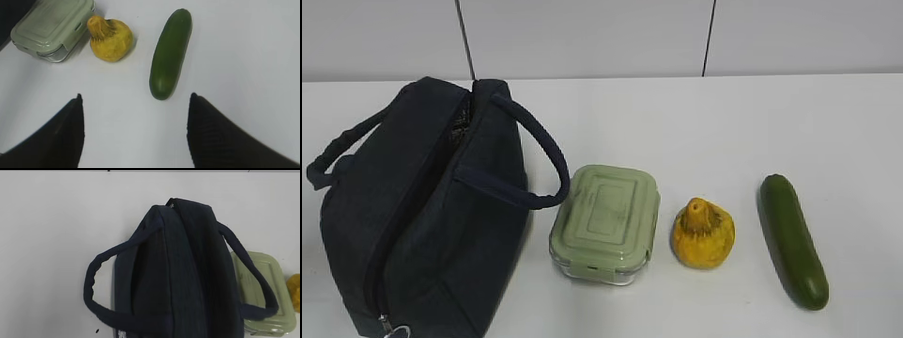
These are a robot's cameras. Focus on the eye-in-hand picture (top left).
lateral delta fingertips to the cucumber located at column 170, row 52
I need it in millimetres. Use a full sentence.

The lateral offset of the cucumber located at column 170, row 52 from the gripper fingertips is 60mm to the right.

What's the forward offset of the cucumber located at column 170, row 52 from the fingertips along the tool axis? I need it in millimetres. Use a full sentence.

Along where the gripper points, the separation between its tips and the cucumber located at column 170, row 52 is 259mm.

